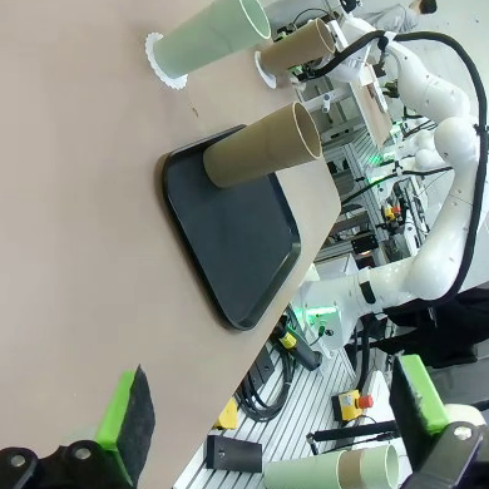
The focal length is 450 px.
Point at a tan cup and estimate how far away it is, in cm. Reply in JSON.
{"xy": [281, 141], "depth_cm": 59.3}
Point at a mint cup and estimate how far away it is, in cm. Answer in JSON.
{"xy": [235, 24], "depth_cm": 57.6}
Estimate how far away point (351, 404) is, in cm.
113.7
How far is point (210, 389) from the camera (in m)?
0.513
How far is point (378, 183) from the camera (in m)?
2.403
